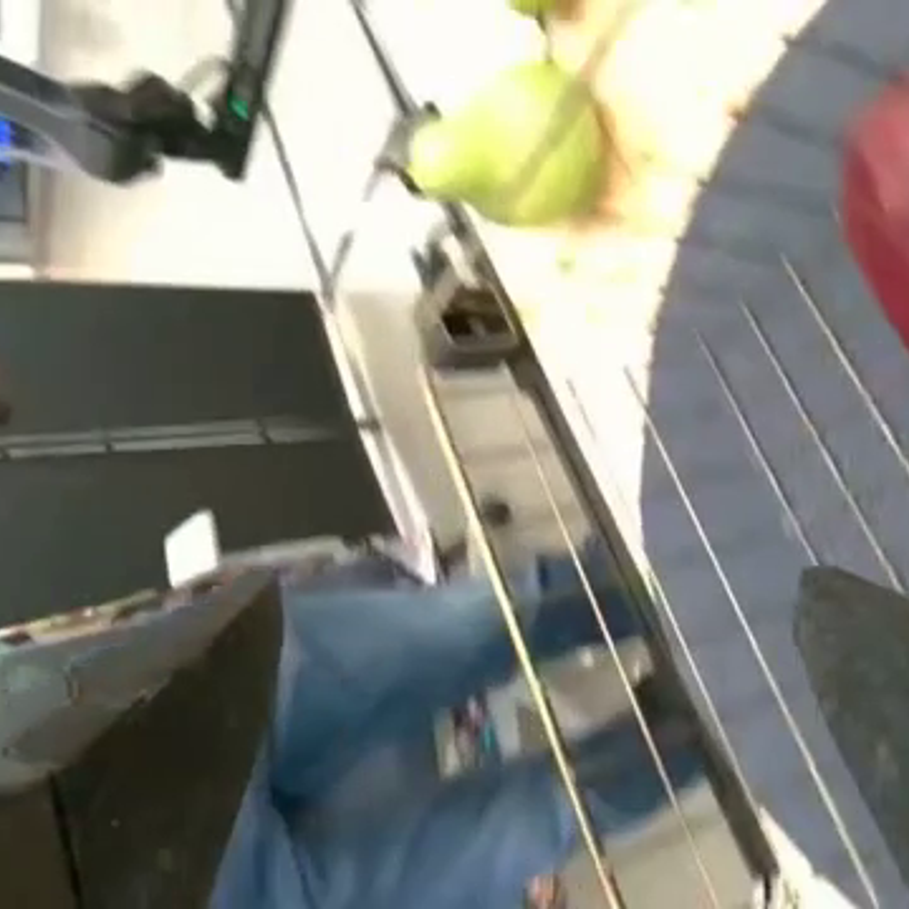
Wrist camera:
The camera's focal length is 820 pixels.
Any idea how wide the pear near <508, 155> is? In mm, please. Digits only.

89

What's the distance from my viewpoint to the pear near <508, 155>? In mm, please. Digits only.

370

